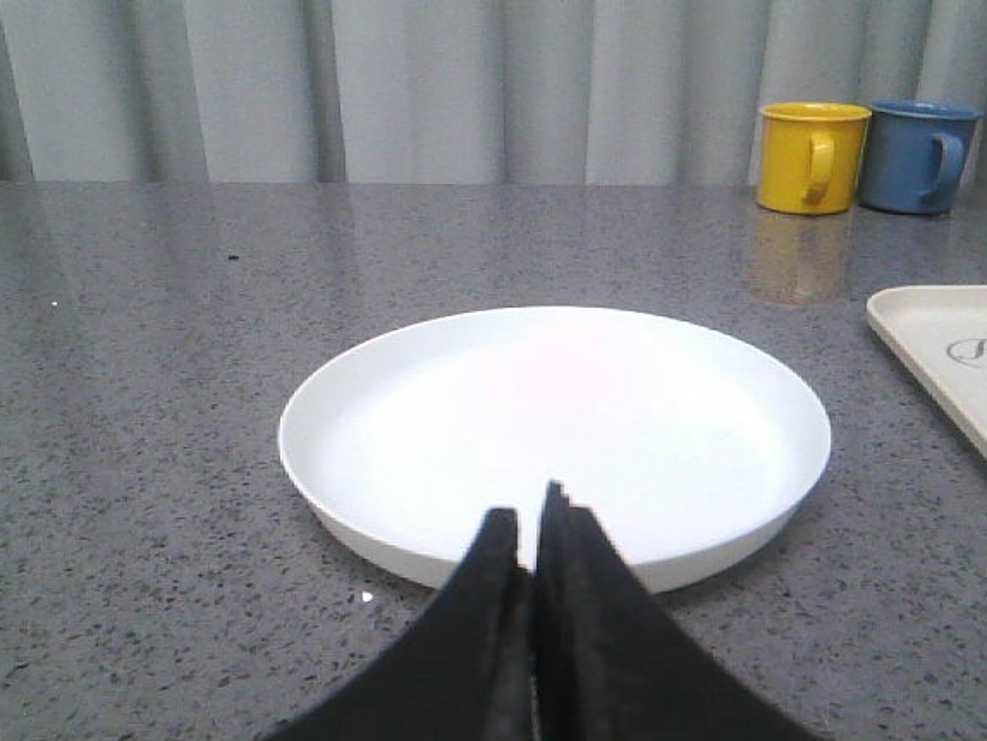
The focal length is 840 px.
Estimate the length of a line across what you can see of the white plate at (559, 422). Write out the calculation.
Actual size ≈ 17.2 cm
Edge pixels: (277, 440), (829, 456)
Size in the image = √((829 - 277)² + (456 - 440)²) = 552 px
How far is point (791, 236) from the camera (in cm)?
56.3
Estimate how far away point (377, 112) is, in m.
0.682
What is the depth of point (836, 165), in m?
0.590
